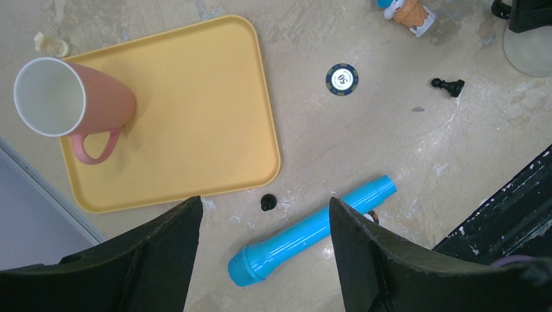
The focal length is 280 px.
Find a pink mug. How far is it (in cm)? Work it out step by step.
Pixel: (75, 103)
Endpoints: (51, 136), (90, 68)
Apparent span = √((90 − 51)² + (136 − 68)²) = 78 px
Real span ≈ 8.2 cm
Distance = focal length × real span ÷ apparent span = 280 × 8.2 ÷ 78 = 29.4 cm
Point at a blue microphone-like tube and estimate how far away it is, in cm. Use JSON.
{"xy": [261, 256], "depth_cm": 34.4}
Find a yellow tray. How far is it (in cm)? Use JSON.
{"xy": [196, 149], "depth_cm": 37.9}
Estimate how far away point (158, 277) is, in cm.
9.2
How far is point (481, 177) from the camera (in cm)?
34.1
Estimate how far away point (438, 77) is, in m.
0.335
